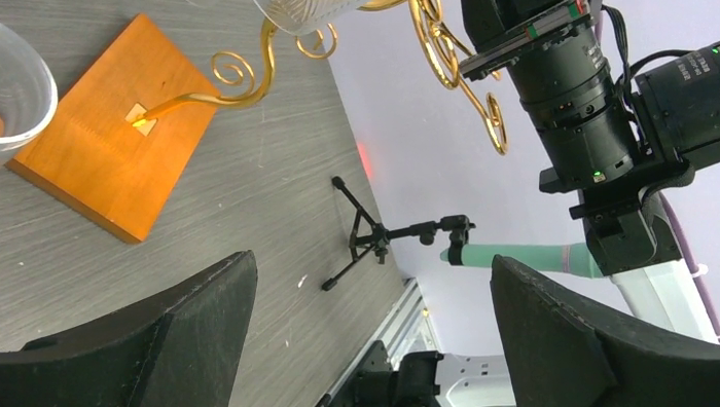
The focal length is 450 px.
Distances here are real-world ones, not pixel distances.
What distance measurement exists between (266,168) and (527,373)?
53.9cm

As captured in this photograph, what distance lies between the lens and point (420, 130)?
2.691 ft

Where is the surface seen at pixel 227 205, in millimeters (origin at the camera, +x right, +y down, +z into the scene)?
(-157, 2, 537)

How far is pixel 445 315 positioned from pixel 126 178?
0.695m

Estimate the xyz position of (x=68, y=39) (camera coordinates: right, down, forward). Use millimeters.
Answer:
(-267, -151, 416)

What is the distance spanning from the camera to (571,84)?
269mm

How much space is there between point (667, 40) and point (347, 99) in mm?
529

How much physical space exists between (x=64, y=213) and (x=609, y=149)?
16.72 inches

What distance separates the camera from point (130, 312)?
3.65 inches

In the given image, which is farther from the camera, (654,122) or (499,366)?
(499,366)

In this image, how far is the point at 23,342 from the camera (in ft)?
1.099

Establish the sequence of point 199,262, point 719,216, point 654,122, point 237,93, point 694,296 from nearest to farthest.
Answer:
point 654,122, point 694,296, point 199,262, point 237,93, point 719,216

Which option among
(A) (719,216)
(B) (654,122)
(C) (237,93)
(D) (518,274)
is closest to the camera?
(D) (518,274)

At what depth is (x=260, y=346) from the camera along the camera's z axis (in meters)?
0.530

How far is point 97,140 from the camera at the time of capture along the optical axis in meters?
0.396

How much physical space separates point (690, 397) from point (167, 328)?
0.282ft

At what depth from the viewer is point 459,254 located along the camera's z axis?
613 millimetres

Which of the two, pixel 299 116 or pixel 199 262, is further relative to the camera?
pixel 299 116

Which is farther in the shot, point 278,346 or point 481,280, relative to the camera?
point 481,280

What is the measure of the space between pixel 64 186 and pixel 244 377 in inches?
10.63

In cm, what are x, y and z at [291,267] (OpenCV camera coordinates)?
(-9.2, 8.7, 61.0)

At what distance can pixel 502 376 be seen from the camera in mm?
553

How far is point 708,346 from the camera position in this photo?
0.225 feet
